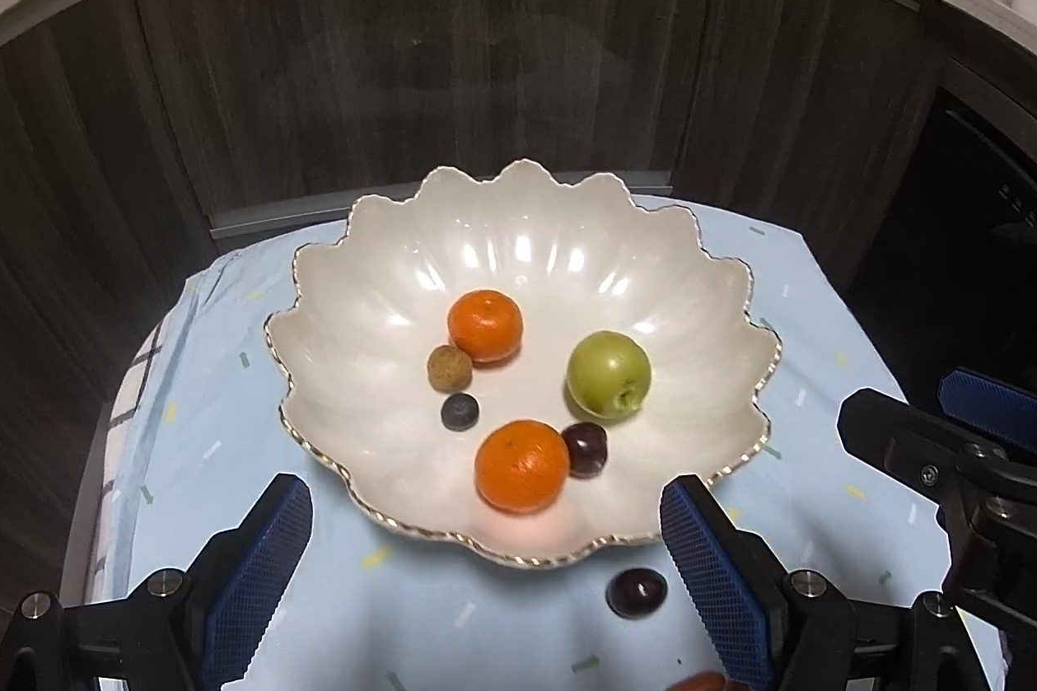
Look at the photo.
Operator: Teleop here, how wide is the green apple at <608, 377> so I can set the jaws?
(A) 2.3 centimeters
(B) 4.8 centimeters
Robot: (B) 4.8 centimeters
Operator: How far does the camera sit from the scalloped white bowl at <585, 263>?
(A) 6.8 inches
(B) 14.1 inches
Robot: (B) 14.1 inches
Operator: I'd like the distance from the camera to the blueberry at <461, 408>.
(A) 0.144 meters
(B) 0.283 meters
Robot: (B) 0.283 meters
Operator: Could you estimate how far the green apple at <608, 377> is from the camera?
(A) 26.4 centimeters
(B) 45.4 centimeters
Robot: (A) 26.4 centimeters
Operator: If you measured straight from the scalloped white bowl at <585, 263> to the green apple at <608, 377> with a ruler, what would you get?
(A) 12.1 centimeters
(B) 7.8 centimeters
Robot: (A) 12.1 centimeters
